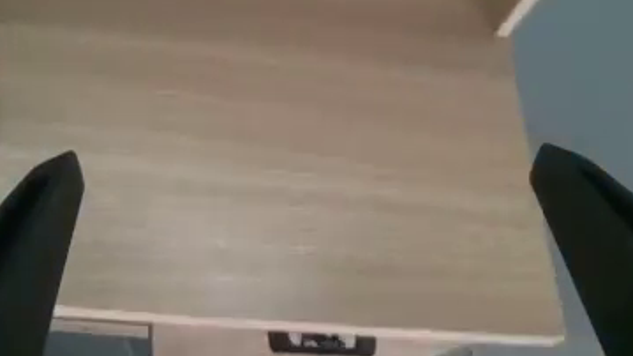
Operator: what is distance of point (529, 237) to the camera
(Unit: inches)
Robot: 22 inches.
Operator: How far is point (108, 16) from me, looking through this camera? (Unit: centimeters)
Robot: 51 centimeters.
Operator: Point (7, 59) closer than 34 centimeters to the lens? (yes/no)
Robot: No.
